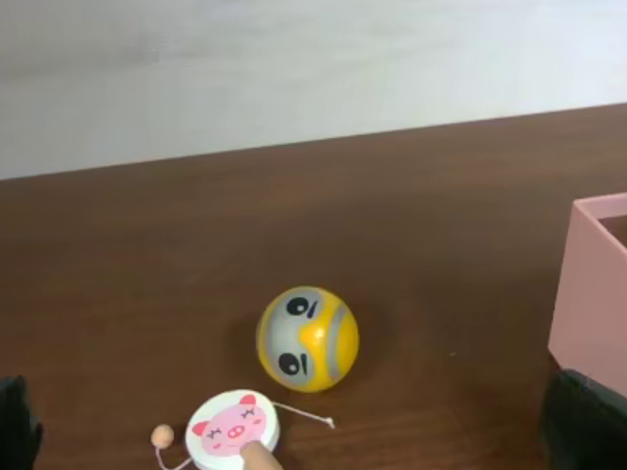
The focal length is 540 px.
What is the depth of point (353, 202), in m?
0.496
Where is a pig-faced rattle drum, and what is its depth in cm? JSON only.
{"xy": [232, 431], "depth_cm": 28.1}
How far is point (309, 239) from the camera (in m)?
0.452
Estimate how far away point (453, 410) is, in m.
0.288
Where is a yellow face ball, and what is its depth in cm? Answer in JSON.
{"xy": [309, 326], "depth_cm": 28.1}
